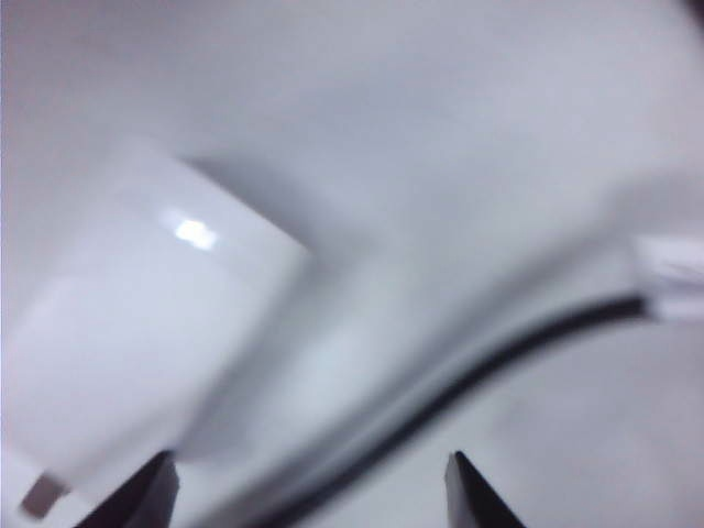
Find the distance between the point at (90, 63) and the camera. 13.3 centimetres.
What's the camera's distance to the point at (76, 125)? 13.2 centimetres.
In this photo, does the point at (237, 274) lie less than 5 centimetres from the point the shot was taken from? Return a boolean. False
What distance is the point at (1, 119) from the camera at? 12.9 centimetres.
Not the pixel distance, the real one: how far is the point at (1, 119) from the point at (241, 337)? 8.4 centimetres.
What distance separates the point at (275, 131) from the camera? 13.8 centimetres.
